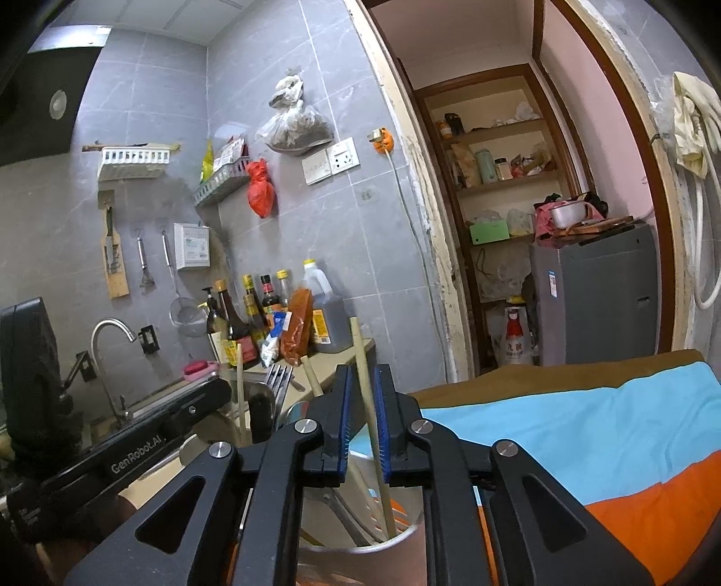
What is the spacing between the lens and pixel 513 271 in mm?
1662

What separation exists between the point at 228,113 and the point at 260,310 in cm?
81.7

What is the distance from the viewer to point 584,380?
10.04 inches

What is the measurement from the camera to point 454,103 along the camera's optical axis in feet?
5.268

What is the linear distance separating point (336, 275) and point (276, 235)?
9.99 inches

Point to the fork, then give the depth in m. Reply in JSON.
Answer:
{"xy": [277, 379], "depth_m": 0.199}

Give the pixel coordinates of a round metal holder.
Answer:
(361, 548)

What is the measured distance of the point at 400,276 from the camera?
698 mm

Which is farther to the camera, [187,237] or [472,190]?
[472,190]

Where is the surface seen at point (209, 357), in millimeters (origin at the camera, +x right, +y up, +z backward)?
(-522, -198, -864)

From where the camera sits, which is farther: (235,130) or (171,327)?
(235,130)

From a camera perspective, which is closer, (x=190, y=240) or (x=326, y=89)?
(x=326, y=89)

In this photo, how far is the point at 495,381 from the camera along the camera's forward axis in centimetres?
34.2

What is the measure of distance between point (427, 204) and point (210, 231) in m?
0.744

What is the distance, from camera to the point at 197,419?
0.464 ft

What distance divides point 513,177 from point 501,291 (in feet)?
2.627

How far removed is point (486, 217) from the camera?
5.548 feet

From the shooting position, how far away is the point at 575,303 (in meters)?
0.772

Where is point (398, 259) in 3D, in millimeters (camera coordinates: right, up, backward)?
(103, 105, -691)
